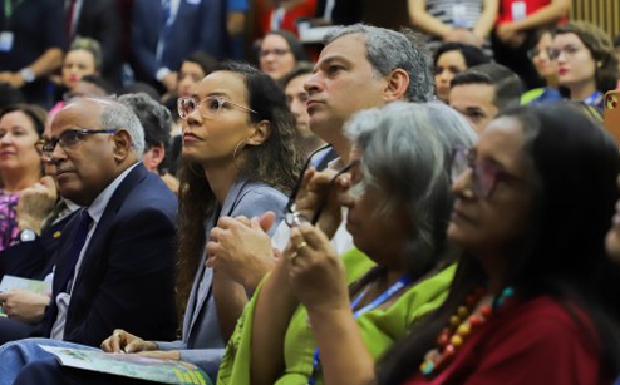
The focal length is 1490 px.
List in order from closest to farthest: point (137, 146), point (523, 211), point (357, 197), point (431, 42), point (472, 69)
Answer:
point (523, 211) < point (357, 197) < point (137, 146) < point (472, 69) < point (431, 42)

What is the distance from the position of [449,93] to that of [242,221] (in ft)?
7.02

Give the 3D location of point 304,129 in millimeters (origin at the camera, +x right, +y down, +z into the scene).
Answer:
(-20, -219, 5209)

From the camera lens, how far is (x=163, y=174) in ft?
16.7

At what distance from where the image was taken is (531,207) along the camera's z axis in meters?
2.12

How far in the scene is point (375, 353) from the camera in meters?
2.53

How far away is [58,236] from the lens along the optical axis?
4.50m

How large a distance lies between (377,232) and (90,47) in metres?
5.63

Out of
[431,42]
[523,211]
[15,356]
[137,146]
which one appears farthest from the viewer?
[431,42]

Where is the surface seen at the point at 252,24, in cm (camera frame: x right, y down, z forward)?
(-34, -100, 883)

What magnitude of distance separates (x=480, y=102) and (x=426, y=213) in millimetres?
2273

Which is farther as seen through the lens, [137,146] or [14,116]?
[14,116]

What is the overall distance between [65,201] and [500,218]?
2.76 metres

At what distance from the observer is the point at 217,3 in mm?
8365

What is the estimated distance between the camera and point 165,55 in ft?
27.5

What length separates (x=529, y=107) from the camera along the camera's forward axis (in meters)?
2.21

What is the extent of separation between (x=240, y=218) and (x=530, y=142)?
1153mm

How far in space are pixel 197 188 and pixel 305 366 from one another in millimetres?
1178

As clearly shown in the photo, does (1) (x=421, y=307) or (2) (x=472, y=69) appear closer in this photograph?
(1) (x=421, y=307)

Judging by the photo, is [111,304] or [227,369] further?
[111,304]

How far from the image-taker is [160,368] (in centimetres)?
319

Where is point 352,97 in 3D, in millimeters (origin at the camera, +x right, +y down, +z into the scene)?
(97, -221, 3460)

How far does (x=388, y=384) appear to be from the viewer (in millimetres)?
2225
